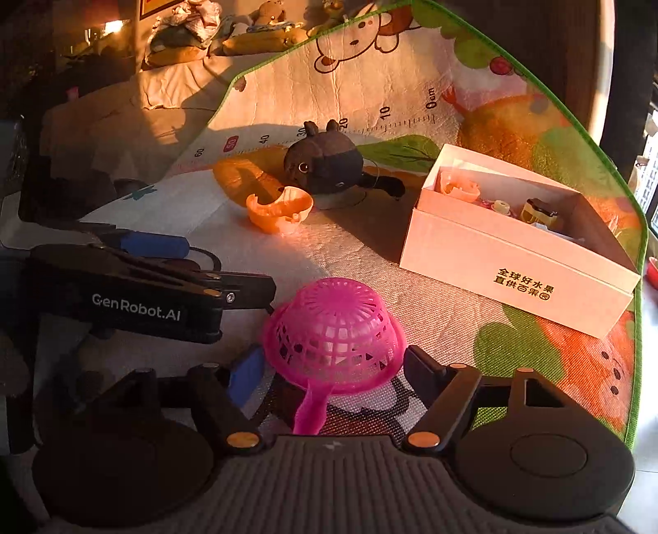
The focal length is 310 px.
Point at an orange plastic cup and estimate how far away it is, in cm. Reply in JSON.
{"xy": [291, 203], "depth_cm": 27.3}
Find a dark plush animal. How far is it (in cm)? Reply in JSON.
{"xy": [325, 162], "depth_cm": 28.9}
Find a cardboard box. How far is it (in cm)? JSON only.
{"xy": [460, 243], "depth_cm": 20.0}
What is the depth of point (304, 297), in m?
0.133
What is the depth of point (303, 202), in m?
0.268
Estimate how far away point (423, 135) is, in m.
0.493
